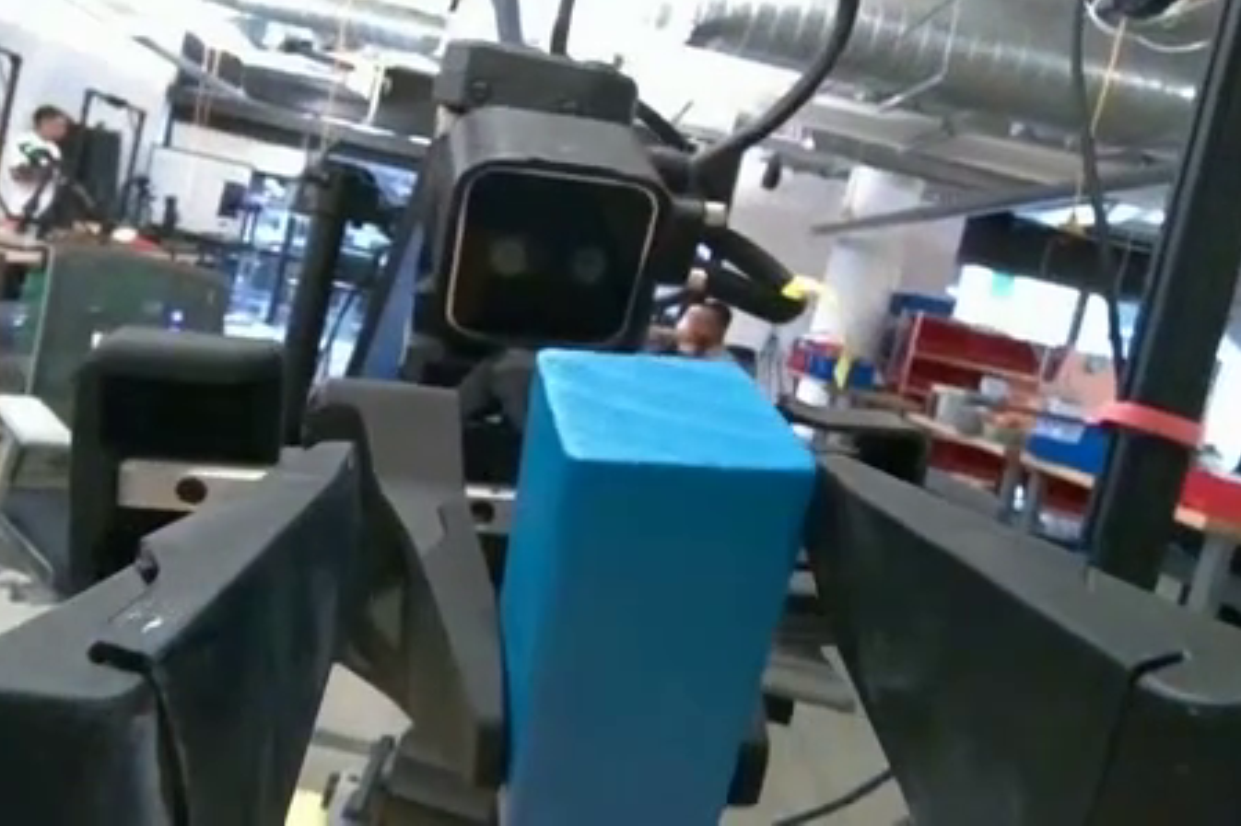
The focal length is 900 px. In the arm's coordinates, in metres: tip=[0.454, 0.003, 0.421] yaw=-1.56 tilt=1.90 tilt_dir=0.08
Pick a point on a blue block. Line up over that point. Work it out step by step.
Blue block: at (667, 465)
Where the gripper would land: (566, 639)
Error right in the image ≈ 0.006 m
Error up in the image ≈ -0.012 m (as if seen from straight overhead; perspective puts the point's pixel above the landing spot)
Image right, in the arm's axes = (cos(yaw), sin(yaw)) = (cos(-1.56), sin(-1.56)) = (0.011, -1.000)
Image up, in the arm's axes = (-sin(yaw), cos(yaw)) = (1.000, 0.011)
Move = error right * image right + error up * image up = 0.006 * (0.011, -1.000) + (-0.012) * (1.000, 0.011) = (-0.012, -0.006) m
Goal = tip + move = (0.454, 0.003) + (-0.012, -0.006) = (0.442, -0.003) m
Distance to move = sqrt((-0.012)^2 + (-0.006)^2) = 0.013 m
Lined up already (within 0.02 m)? 0.013 < 0.02, so yes
